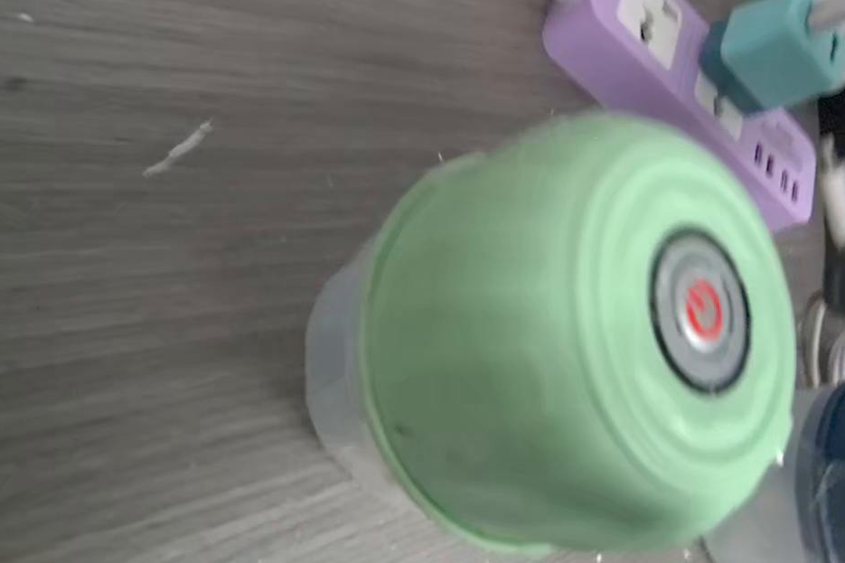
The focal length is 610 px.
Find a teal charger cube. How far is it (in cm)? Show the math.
Position in the image: (774, 63)
Endpoints: (739, 6), (811, 99)
Span in pixels = √((811 − 739)² + (99 − 6)²) = 118 px
Physical span ≈ 4.7 cm
Depth = focal length × physical span / span in pixels = 610 × 4.7 / 118 = 24.3 cm
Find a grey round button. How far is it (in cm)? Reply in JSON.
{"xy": [697, 285], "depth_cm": 10.4}
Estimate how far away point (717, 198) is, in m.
0.111
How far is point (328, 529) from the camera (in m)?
0.173
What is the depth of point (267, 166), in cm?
18.0
